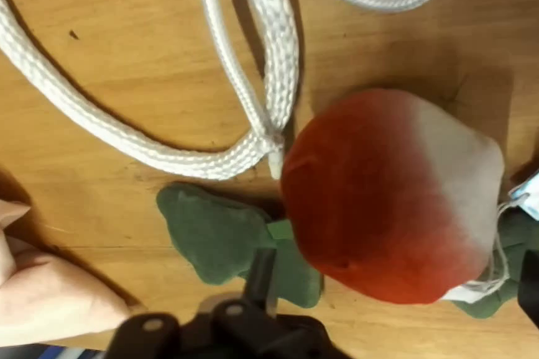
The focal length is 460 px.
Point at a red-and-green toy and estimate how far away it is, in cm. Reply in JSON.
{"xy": [393, 206], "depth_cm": 14.6}
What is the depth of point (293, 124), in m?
0.21
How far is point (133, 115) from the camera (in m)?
0.24
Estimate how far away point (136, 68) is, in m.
0.22
